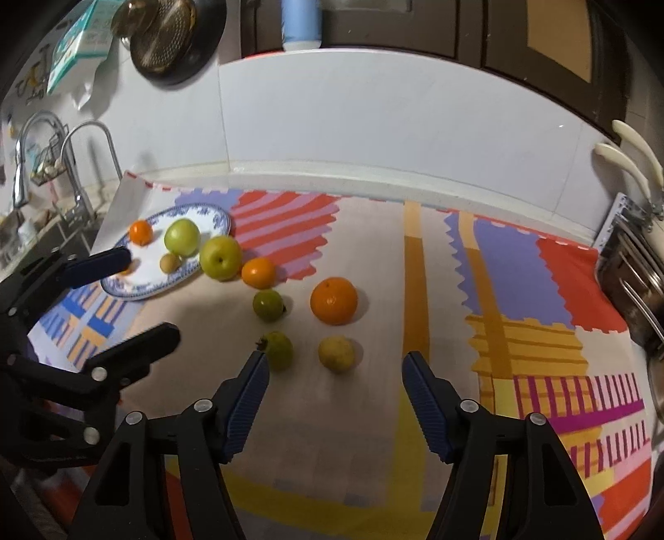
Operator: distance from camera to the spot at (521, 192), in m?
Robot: Close to 0.314 metres.
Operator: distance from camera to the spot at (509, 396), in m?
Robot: Close to 0.171 metres.
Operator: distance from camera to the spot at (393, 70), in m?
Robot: Close to 0.244 metres.
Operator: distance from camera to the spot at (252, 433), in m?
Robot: Close to 0.156 metres.
